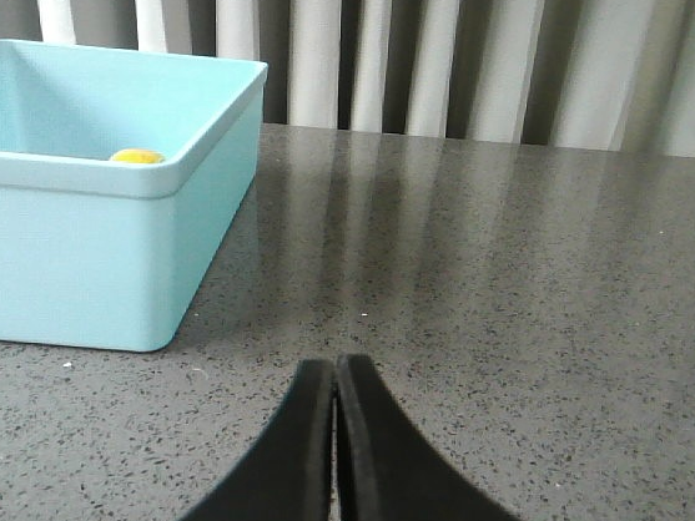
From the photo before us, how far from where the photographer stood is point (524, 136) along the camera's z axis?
767 mm

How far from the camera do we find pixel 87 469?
9.93 inches

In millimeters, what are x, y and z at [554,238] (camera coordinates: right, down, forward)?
(168, -18, 497)

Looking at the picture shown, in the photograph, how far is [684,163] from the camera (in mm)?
722

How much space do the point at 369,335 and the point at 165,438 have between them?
12.7 cm

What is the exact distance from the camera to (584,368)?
337 mm

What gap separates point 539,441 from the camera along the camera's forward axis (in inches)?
11.20

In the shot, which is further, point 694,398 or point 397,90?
point 397,90

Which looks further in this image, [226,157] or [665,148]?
[665,148]

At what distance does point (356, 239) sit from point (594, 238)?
0.199 meters

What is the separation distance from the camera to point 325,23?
72.0cm

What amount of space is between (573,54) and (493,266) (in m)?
0.400

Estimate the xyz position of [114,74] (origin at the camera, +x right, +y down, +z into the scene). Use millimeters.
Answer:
(-207, -166, 543)

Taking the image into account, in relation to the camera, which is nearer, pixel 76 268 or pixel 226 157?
pixel 76 268

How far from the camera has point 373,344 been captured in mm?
343

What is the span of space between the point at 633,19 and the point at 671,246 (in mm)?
316

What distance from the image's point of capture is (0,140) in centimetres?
51.7
